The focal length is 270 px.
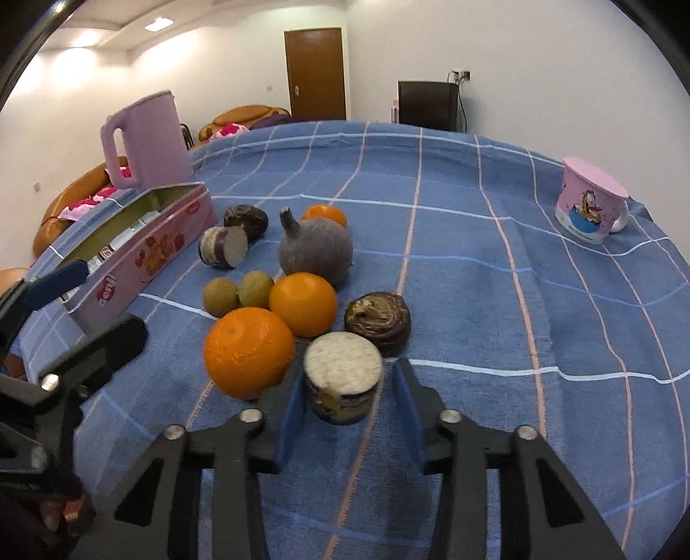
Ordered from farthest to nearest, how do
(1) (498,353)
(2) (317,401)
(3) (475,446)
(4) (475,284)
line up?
(4) (475,284) → (1) (498,353) → (2) (317,401) → (3) (475,446)

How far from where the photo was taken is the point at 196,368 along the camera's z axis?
135 mm

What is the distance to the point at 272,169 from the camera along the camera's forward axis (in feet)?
1.247

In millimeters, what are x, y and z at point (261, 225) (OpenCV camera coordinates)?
(-77, -63, 221)

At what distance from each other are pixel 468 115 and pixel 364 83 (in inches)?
90.05

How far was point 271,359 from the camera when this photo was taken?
104 mm

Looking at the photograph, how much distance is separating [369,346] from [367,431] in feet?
0.131

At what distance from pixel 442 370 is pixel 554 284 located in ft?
0.448

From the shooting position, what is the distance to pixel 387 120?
94.23 inches

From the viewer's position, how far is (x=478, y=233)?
0.219m

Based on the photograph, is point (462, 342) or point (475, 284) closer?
point (462, 342)

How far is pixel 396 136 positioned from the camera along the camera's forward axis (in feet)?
1.136

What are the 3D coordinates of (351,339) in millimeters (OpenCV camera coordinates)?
(2, 19, 116)

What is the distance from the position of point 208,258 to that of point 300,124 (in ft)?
1.163

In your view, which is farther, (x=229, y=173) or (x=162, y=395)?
(x=229, y=173)

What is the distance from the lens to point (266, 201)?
0.955 ft

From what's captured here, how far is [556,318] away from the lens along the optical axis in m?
0.144

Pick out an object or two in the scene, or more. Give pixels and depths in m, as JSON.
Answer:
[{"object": "big orange", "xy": [248, 351], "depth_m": 0.100}, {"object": "bench", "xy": [474, 301], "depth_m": 0.161}]
